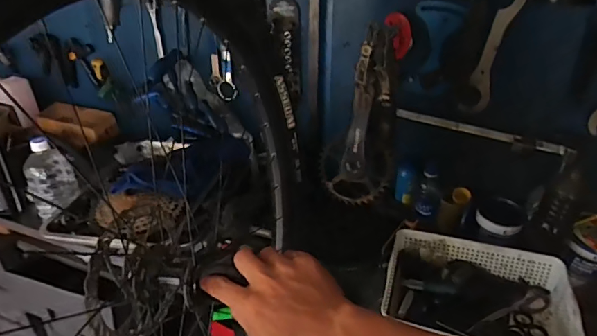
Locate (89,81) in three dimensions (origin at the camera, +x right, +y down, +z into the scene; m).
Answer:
(-0.593, -0.249, 1.298)

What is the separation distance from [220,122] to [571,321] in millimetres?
908

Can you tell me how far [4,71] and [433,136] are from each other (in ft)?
4.20

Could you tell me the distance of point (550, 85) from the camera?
0.85 metres

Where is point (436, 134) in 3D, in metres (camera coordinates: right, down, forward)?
(0.311, -0.076, 0.965)

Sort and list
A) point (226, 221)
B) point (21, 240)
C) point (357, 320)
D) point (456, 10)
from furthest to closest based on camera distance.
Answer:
point (21, 240), point (226, 221), point (456, 10), point (357, 320)

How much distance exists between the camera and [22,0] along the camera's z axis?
292 millimetres

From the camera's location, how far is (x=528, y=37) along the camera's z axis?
85.1cm

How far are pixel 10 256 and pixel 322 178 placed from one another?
0.86 meters

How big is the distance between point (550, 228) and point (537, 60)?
33.8cm

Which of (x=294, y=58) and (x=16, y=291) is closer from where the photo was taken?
(x=294, y=58)

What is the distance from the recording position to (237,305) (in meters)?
0.44

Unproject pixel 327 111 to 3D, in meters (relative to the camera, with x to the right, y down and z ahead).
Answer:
(0.071, -0.136, 1.059)

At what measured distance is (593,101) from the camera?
818 millimetres

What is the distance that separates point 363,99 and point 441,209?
15.21 inches

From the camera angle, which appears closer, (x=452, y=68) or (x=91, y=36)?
(x=452, y=68)

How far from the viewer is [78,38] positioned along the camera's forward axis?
1.24m

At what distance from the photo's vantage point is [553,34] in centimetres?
80.6

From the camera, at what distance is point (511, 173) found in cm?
93.8

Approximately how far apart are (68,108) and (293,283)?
1.13 metres

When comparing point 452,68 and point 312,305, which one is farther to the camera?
point 452,68

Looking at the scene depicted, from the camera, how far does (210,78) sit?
112.9 centimetres

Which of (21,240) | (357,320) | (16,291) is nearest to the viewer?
(357,320)
